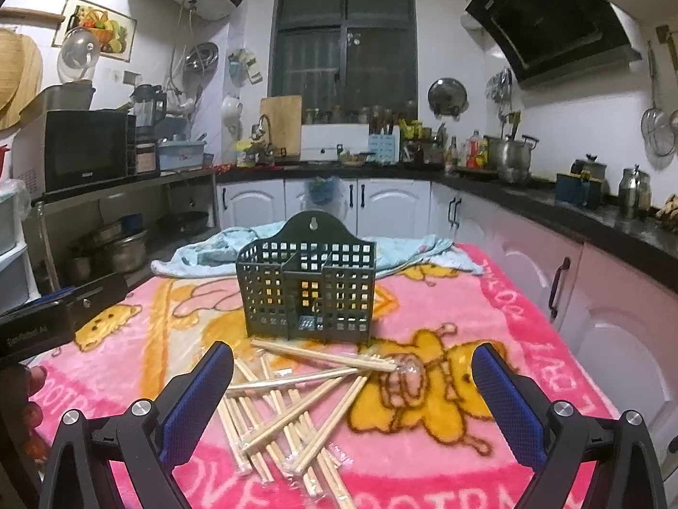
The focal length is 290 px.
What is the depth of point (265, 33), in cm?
169.9
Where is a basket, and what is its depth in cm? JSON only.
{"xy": [307, 280], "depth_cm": 35.1}
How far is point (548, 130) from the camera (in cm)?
114.3
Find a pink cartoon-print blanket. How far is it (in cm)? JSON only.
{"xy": [431, 473], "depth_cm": 19.3}
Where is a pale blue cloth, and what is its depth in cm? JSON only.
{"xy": [211, 258], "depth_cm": 62.6}
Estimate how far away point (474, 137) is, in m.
1.586
